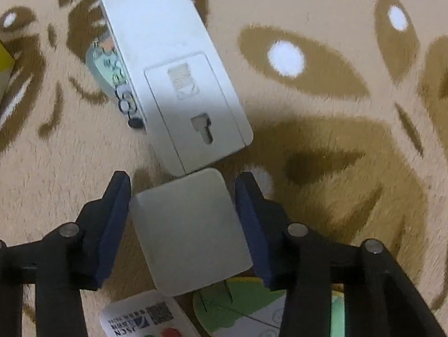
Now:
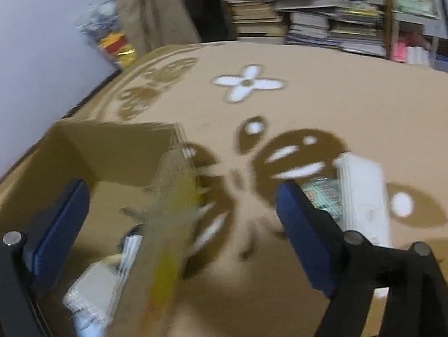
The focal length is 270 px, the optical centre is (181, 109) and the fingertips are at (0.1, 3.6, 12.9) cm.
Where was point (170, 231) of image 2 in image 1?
out of view
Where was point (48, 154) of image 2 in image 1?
out of view
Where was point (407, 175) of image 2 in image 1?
[294, 21]
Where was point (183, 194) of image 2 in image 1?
out of view
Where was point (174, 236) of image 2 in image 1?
out of view
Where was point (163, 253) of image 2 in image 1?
out of view
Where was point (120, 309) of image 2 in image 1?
out of view
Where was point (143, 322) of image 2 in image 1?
out of view
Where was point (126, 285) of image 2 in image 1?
out of view
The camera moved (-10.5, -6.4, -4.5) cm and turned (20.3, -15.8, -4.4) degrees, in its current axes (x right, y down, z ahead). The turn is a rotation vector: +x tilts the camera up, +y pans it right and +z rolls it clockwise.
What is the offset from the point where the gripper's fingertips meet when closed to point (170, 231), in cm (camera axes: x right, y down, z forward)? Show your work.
Same point in image 1: out of view, so can't triangulate
Estimated depth ≈ 19.1 cm
Right of the camera ≈ -0.8 cm
Down from the camera ≈ 9.3 cm
From the fingertips = (right, down, depth) − fingertips = (-0.8, 9.3, 19.1) − (0.1, 3.6, 12.9) = (-0.9, 5.7, 6.2) cm
Between the fingers? no
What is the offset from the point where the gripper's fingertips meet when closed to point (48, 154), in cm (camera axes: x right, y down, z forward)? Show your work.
Same point in image 1: out of view, so can't triangulate
Estimated depth ≈ 24.8 cm
Right of the camera ≈ -13.5 cm
Down from the camera ≈ 4.5 cm
From the fingertips = (right, down, depth) − fingertips = (-13.5, 4.5, 24.8) − (0.1, 3.6, 12.9) = (-13.6, 0.9, 11.9) cm
Between the fingers? no
